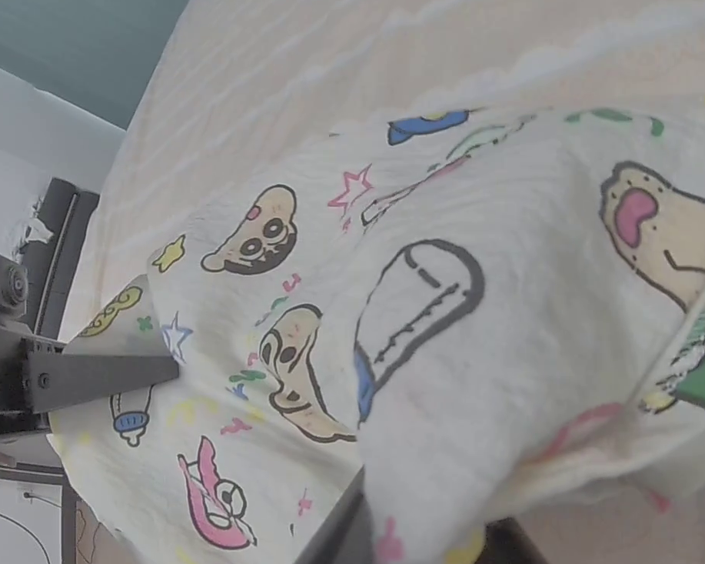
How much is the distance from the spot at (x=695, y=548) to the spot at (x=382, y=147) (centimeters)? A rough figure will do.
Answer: ~18 cm.
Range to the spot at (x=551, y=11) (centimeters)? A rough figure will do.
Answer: ~14 cm.
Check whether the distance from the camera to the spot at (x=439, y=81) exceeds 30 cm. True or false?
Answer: False.
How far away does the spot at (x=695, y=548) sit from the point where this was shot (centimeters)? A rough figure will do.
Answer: ~7 cm.
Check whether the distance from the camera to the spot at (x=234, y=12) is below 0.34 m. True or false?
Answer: False.
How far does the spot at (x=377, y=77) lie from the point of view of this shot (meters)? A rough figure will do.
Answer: ~0.22 m.
